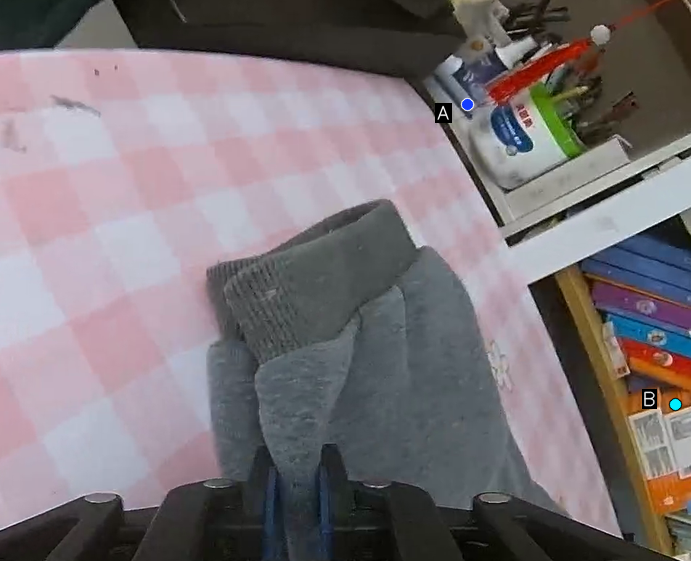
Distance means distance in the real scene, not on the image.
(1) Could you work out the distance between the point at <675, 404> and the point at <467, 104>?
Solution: about 39.6 cm
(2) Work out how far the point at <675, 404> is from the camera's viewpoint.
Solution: about 50.5 cm
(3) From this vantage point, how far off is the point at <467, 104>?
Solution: about 56.6 cm
